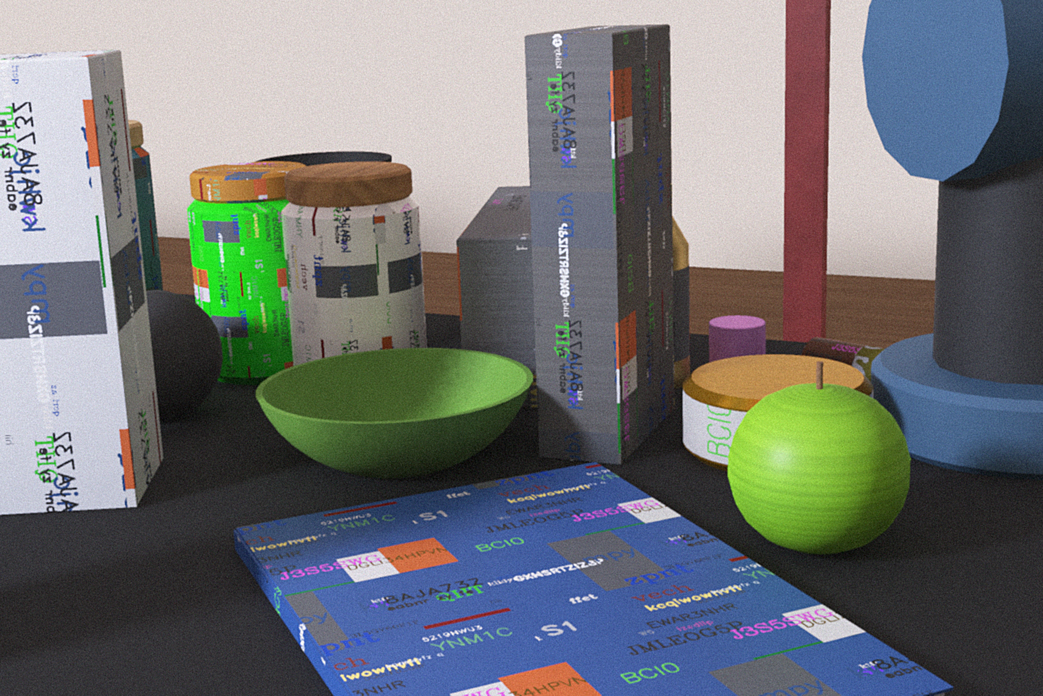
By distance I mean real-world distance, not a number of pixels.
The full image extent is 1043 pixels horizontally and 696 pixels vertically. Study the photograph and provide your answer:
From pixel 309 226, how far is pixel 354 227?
2.3 centimetres

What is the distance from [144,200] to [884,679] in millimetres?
594

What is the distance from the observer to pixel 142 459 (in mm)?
635

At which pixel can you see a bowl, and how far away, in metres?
[395,398], 0.714 metres

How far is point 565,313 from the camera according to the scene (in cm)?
64.1

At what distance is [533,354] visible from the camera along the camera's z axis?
732 mm

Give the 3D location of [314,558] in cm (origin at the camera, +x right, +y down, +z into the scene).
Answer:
(-7.7, 7.8, 53.4)

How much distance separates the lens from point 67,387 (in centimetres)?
60.4

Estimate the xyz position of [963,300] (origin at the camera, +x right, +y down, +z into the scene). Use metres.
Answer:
(0.195, -0.021, 0.637)

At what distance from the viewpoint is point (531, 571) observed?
1.688 ft

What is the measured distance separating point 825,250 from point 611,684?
2.13m

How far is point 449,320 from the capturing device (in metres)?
0.94

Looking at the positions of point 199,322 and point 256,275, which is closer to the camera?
point 199,322

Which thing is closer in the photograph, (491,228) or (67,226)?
(67,226)

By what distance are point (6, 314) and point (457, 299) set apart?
4437mm

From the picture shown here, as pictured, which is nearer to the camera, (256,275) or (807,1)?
(256,275)

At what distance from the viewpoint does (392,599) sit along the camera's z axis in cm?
49.6

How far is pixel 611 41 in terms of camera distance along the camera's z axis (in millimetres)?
603
